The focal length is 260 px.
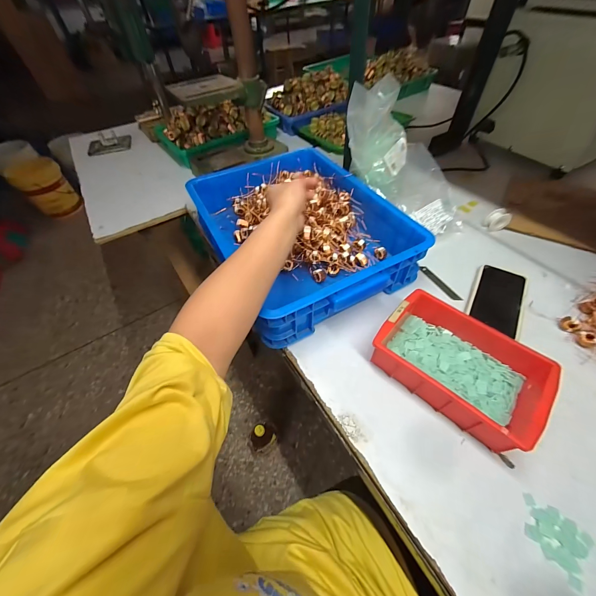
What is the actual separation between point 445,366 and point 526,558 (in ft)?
0.673

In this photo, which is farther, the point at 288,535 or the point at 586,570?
the point at 288,535

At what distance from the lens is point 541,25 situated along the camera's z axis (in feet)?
1.957

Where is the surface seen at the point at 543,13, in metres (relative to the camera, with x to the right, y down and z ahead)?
(0.544, -0.631, 0.586)

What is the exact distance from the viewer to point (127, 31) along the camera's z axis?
74.4 cm

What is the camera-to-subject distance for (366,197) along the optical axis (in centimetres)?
53.6

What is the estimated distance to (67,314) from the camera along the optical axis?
4.475ft

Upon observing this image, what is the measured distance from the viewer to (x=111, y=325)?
4.231 feet

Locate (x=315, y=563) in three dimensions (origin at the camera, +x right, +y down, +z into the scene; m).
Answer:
(0.022, 0.329, 0.327)

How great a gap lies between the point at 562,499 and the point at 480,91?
0.927 m

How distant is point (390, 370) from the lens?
389 mm

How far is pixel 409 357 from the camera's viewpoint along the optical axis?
15.81 inches

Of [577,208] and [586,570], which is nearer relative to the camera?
[586,570]

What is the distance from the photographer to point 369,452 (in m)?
0.338

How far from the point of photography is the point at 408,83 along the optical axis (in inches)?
42.54

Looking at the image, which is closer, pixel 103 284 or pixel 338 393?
pixel 338 393

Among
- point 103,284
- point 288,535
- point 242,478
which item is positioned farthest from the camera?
point 103,284

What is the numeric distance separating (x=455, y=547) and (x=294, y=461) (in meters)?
0.762

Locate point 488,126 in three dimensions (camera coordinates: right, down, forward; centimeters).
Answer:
(54.8, -49.4, 76.1)

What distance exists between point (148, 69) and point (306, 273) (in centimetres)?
87.4

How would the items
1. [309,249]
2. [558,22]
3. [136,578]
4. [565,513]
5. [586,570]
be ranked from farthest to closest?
[558,22] > [309,249] > [565,513] > [586,570] > [136,578]

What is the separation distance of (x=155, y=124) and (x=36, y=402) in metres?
1.197

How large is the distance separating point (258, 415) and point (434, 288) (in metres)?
0.836
